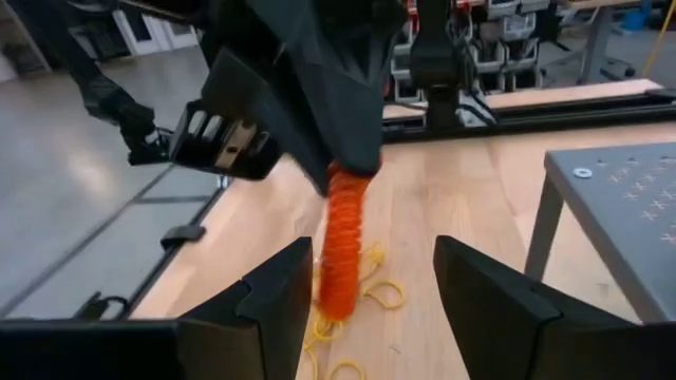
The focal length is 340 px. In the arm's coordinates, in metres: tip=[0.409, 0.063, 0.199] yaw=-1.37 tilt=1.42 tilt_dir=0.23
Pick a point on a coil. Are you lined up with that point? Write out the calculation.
Coil: pixel (343, 248)
Where the gripper would land if lowered straight down: (372, 250)
Error right in the picture ≈ -0.008 m
Error up in the picture ≈ -0.005 m
Picture right, in the arm's axes = (cos(yaw), sin(yaw)) = (cos(-1.37), sin(-1.37)) = (0.199, -0.980)
Picture up, in the arm's axes = (-sin(yaw), cos(yaw)) = (0.980, 0.199)
Move = error right × picture right + error up × picture up = -0.008 × (0.199, -0.980) + (-0.005) × (0.980, 0.199) = (-0.006, 0.007) m
New position = tip + move = (0.409, 0.063) + (-0.006, 0.007) = (0.403, 0.070) m
Distance to move = √((-0.006)² + 0.007²) = 0.009 m
Lined up (within 0.02 m)? 0.009 < 0.02, so yes
